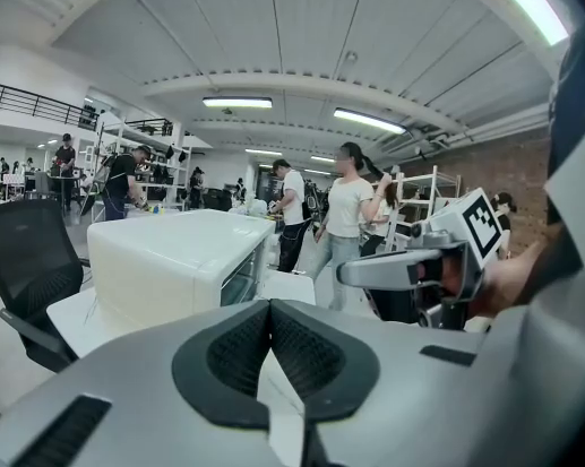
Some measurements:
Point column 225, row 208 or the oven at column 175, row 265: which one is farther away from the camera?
Point column 225, row 208.

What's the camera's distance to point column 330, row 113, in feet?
9.5 ft.

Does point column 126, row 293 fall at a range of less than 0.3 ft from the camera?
No.

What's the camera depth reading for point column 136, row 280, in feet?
0.5 ft.

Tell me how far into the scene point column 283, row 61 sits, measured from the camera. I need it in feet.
5.2 ft.

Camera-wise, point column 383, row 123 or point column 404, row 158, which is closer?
Point column 383, row 123.

